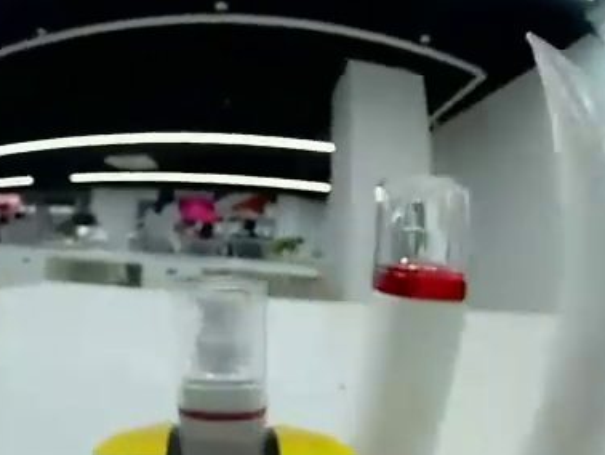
lens-to-point (493,178) distance (centimetres): 271.1
lens-to-point (482,194) distance (centimetres): 283.8
lens-to-point (21,390) distance (centimetres): 19.2
lens-to-point (461,318) distance (centimetres): 12.5
lens-to-point (394,306) distance (centimetres): 12.8
lens-to-point (447,335) distance (centimetres): 12.4
